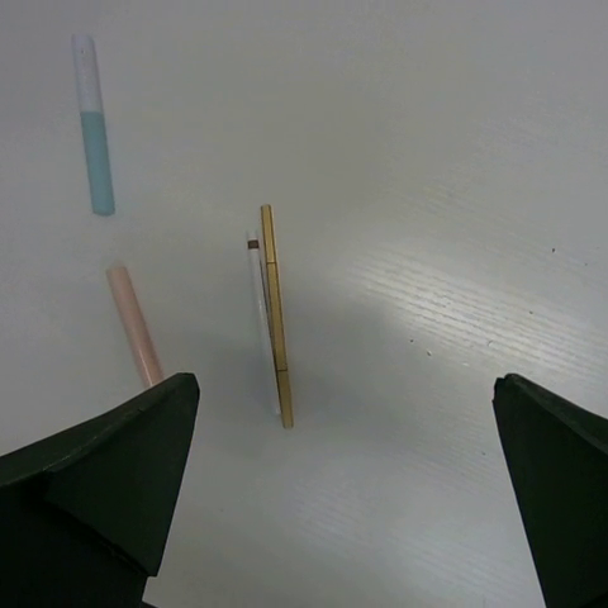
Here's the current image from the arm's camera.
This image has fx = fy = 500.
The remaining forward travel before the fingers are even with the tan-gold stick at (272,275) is 159 millimeters.
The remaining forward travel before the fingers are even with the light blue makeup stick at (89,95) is 258 millimeters.
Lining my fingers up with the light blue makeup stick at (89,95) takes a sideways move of 178 millimeters left.
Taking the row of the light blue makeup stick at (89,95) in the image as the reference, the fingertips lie below it.
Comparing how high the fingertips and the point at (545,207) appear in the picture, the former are lower.
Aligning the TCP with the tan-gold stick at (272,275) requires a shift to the left.
